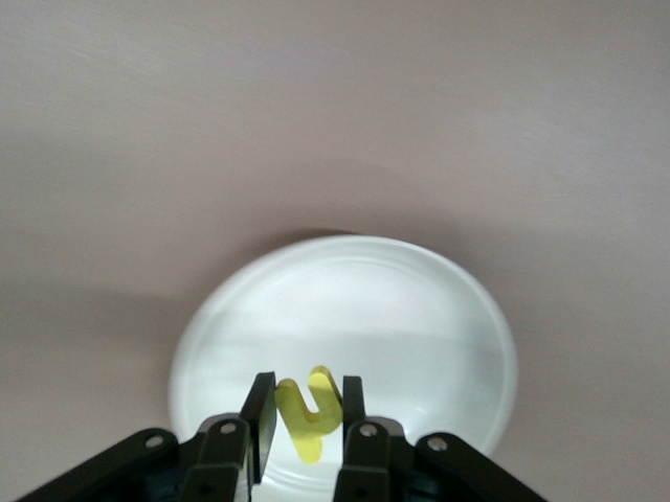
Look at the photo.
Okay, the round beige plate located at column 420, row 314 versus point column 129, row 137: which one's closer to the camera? point column 129, row 137
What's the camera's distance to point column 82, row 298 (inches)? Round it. 9
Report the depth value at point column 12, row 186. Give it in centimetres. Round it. 21
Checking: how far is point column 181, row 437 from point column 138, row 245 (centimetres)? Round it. 11
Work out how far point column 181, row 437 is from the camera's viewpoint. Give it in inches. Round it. 9
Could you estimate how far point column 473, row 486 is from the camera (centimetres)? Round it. 9
